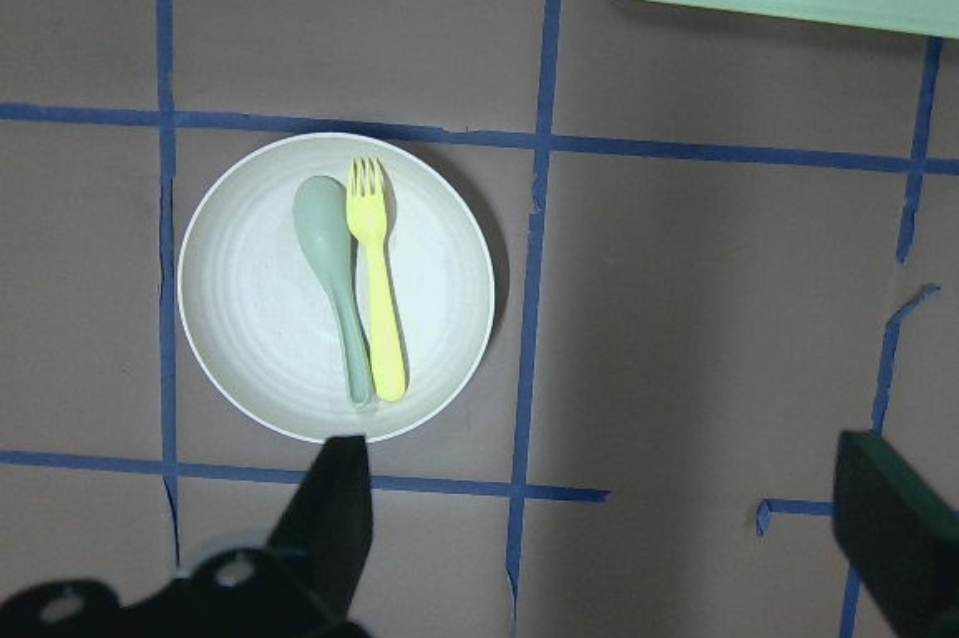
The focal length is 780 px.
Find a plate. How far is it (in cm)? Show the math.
Position in the image: (256, 314)
Edges: (178, 287), (493, 287)
Span in the image = 493 - 178 = 315 px
Actual span ≈ 19.8 cm
Depth = focal length · actual span / span in the image = 780 · 19.8 / 315 = 49.0 cm
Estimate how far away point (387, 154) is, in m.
0.490
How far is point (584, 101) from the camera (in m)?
0.485
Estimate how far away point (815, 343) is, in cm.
51.3
